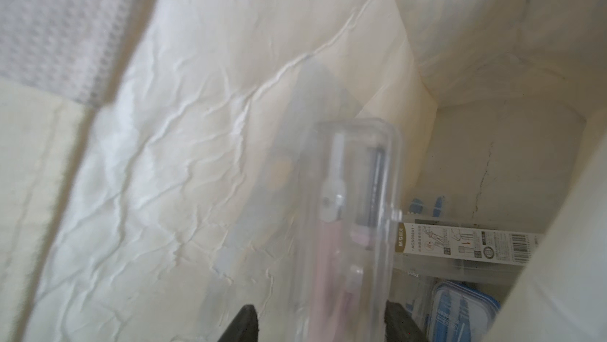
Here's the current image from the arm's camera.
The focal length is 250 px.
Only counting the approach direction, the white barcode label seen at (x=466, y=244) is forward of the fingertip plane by 0.10m.
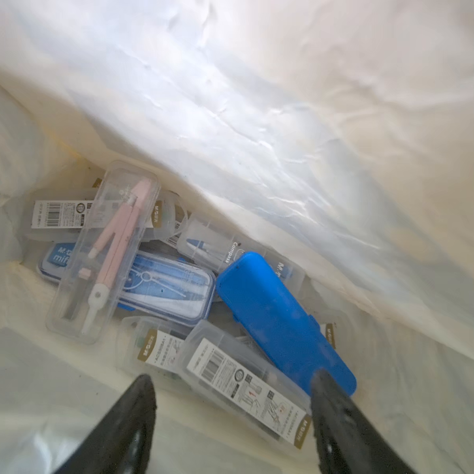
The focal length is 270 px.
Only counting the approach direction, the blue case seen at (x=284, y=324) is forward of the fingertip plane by 0.10m.
